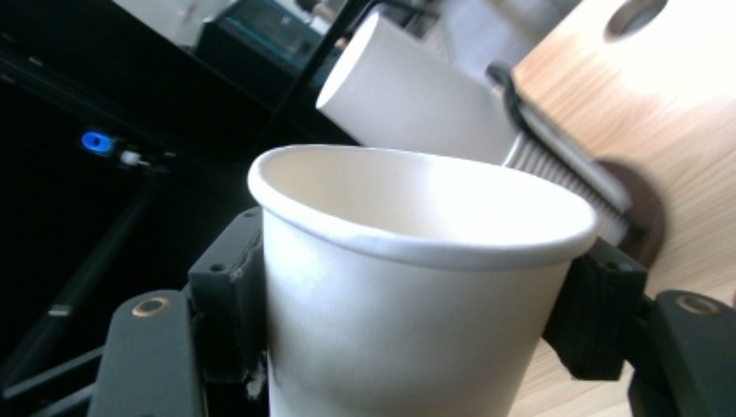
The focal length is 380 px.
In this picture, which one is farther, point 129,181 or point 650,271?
point 129,181

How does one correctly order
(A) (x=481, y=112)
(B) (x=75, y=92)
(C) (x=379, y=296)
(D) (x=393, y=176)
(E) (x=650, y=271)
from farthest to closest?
(B) (x=75, y=92)
(E) (x=650, y=271)
(A) (x=481, y=112)
(D) (x=393, y=176)
(C) (x=379, y=296)

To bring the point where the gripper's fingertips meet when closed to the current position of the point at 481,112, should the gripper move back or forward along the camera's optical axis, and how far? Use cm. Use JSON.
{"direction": "forward", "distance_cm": 7.1}

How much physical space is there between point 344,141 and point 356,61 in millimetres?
1294

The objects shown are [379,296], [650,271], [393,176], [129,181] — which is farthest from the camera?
[129,181]

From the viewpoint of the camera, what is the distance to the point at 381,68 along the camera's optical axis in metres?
0.169

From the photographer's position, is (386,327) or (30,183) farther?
(30,183)

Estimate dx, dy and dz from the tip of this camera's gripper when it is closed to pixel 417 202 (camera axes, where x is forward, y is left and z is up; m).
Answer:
(0.016, -0.008, 0.008)

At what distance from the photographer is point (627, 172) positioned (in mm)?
240

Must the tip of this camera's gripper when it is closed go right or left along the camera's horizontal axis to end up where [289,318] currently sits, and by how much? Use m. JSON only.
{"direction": "left", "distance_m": 0.023}

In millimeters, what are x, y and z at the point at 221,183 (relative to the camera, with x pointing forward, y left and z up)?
(1371, 529, 90)

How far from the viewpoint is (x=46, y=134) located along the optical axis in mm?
1178

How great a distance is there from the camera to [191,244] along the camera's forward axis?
1306mm

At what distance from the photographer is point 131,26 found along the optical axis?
109.6 cm

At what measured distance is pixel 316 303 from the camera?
6.3cm

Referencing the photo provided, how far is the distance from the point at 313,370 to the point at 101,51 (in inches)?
55.68

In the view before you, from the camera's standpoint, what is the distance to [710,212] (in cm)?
20.1

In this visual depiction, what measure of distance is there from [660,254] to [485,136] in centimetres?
12.7

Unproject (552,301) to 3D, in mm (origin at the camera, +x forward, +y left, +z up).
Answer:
(70, -35, -17)

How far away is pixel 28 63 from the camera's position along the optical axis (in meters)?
1.121

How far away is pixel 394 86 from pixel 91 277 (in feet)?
3.773

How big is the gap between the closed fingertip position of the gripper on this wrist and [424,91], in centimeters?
8.9

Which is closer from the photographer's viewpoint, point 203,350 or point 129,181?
point 203,350

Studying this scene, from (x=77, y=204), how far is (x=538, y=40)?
5.812 ft

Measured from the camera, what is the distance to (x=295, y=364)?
0.239ft

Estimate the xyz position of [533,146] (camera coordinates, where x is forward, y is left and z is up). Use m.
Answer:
(0.190, -0.084, 0.031)

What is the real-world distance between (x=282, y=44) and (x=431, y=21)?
2042mm
